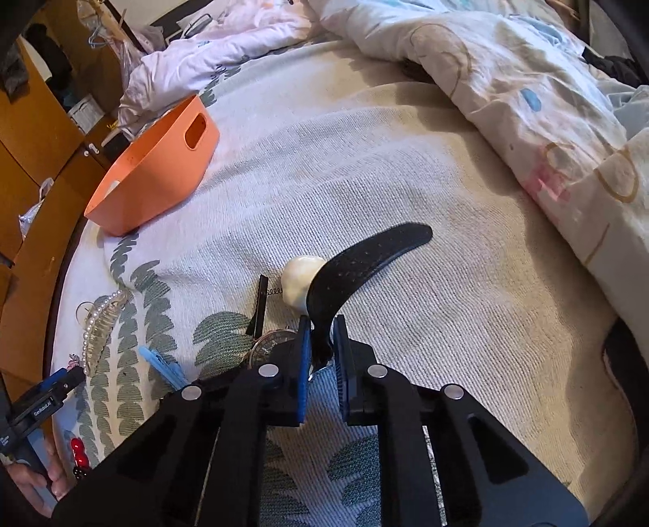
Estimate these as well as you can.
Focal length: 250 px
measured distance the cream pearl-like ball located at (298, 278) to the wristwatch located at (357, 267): 3 cm
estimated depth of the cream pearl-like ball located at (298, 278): 12 cm
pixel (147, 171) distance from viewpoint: 18 cm
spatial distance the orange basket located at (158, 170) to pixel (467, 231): 25 cm
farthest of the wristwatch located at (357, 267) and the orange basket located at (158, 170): the orange basket
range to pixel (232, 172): 22 cm
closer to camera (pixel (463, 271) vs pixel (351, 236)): pixel (463, 271)
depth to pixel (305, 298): 12 cm
